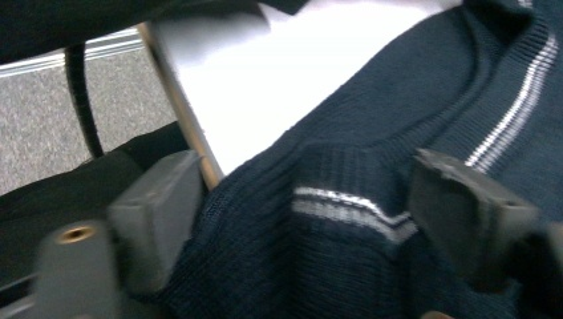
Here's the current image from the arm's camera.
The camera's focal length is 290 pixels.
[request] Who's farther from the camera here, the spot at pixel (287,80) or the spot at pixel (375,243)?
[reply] The spot at pixel (287,80)
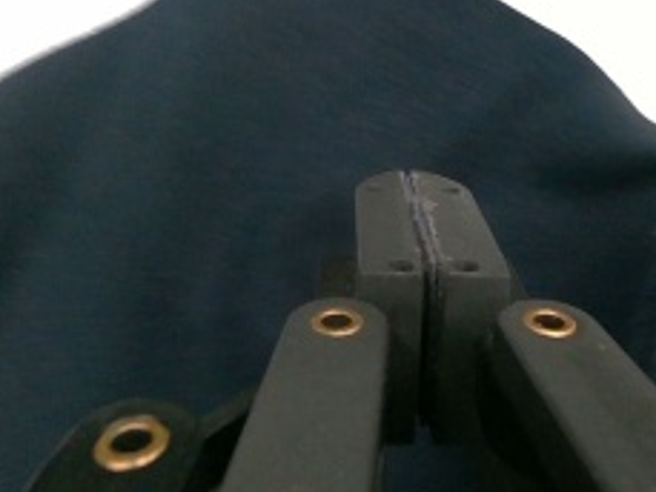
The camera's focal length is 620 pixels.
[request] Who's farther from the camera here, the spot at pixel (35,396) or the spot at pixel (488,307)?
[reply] The spot at pixel (35,396)
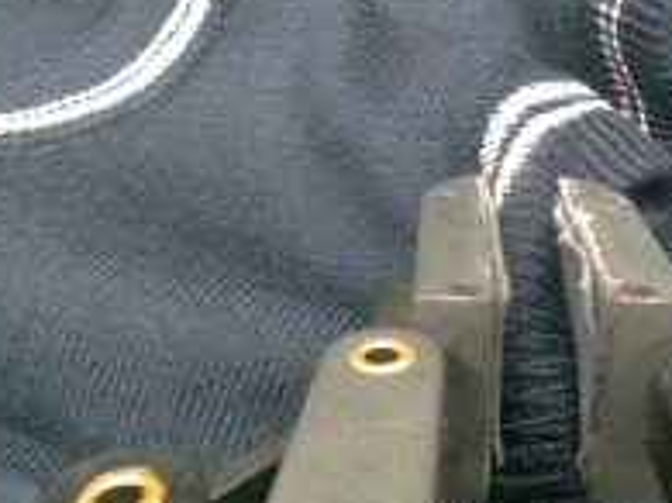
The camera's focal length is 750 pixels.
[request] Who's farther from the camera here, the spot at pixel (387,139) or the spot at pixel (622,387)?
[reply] The spot at pixel (387,139)
